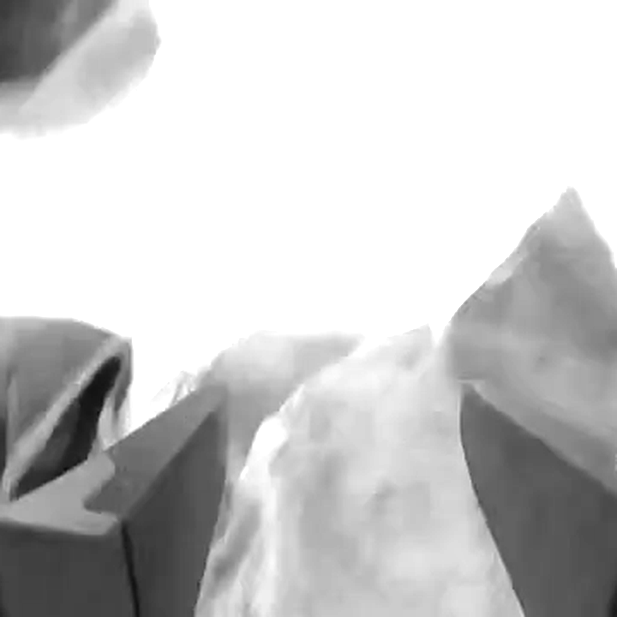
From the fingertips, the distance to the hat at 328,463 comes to 15.4 cm.
